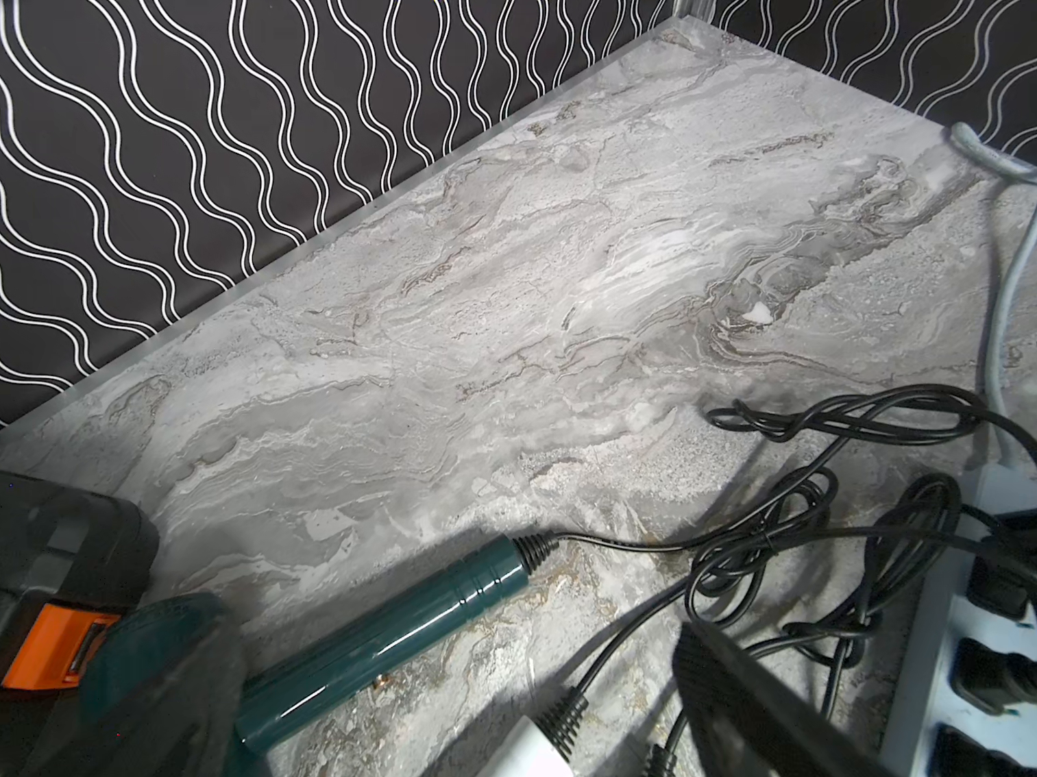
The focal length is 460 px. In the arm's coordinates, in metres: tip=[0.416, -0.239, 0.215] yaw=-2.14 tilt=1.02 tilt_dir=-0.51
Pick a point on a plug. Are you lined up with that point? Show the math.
Plug: at (994, 680)
Spot straight below the gripper: (493, 674)
Offset right in the image ≈ 0.231 m
Offset up in the image ≈ -0.004 m
Image right, in the arm's axes = (cos(yaw), sin(yaw)) = (cos(-2.14), sin(-2.14)) = (-0.539, -0.842)
Image up, in the arm's axes = (-sin(yaw), cos(yaw)) = (0.842, -0.539)
Move = offset right * image right + offset up * image up = 0.231 * (-0.539, -0.842) + (-0.004) * (0.842, -0.539) = (-0.128, -0.192) m
New position = tip + move = (0.416, -0.239) + (-0.128, -0.192) = (0.288, -0.431) m
Distance to move = sqrt((-0.128)^2 + (-0.192)^2) = 0.231 m
Lined up (within 0.02 m)? 0.231 >= 0.02, so no
